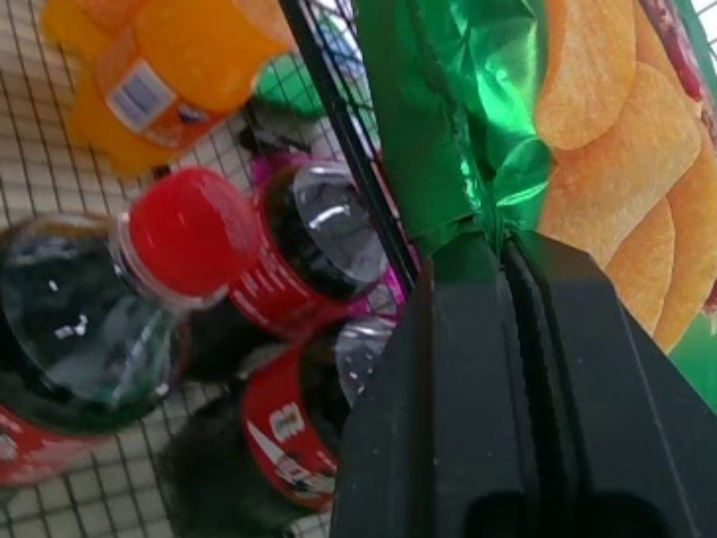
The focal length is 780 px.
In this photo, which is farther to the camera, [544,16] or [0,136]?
[0,136]

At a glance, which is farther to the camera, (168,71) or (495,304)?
(168,71)

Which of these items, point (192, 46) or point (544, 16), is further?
point (192, 46)

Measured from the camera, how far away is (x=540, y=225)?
10.6cm

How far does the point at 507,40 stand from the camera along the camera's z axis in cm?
10.6

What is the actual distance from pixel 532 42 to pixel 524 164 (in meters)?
0.02

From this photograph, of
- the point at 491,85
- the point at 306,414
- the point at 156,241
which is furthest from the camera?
the point at 306,414

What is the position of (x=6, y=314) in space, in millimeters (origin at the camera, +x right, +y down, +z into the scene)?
(-83, 11, 192)

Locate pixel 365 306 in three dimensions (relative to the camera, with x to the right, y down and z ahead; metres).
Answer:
(0.004, 0.015, 0.323)

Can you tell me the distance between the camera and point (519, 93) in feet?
0.35

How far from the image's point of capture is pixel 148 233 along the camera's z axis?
0.19 m

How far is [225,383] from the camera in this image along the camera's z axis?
354 mm

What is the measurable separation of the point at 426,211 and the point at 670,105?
0.180 ft

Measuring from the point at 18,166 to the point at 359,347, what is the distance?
186 millimetres

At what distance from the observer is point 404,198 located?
0.11 metres

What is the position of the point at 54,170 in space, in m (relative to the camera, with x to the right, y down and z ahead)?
(-0.140, -0.046, 0.368)

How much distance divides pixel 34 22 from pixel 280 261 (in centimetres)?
21.3

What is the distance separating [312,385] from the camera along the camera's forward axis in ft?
0.88

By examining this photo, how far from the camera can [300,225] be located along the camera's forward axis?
0.29 meters

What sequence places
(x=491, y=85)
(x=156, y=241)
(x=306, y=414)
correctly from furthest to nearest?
(x=306, y=414)
(x=156, y=241)
(x=491, y=85)

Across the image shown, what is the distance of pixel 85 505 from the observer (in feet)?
1.00
